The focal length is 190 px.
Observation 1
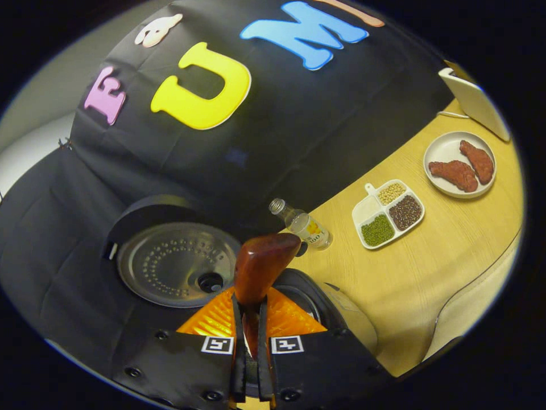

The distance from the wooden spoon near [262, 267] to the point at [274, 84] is 512 millimeters.
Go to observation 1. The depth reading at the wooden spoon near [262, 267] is 85 millimeters.
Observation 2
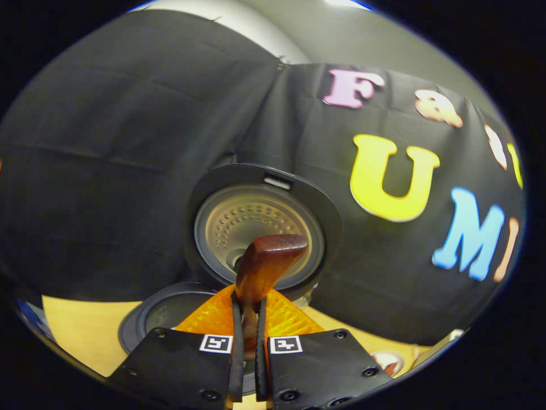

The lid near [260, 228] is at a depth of 244 millimeters.
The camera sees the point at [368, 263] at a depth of 623 millimeters.
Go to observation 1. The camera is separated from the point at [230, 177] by 561 millimeters.
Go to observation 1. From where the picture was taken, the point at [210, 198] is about 600 millimeters away.
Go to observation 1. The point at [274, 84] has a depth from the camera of 394 millimeters.
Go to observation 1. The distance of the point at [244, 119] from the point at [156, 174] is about 381 millimeters.
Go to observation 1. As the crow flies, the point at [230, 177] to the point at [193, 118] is 242 millimeters.
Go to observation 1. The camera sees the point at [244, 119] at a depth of 458 millimeters.
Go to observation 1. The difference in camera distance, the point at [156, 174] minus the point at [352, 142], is 77 millimeters.
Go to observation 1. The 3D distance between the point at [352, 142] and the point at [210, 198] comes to 505 millimeters.
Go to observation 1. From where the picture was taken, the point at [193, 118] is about 447 millimeters away.
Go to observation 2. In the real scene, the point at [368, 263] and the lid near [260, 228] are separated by 602 millimeters, point to point.
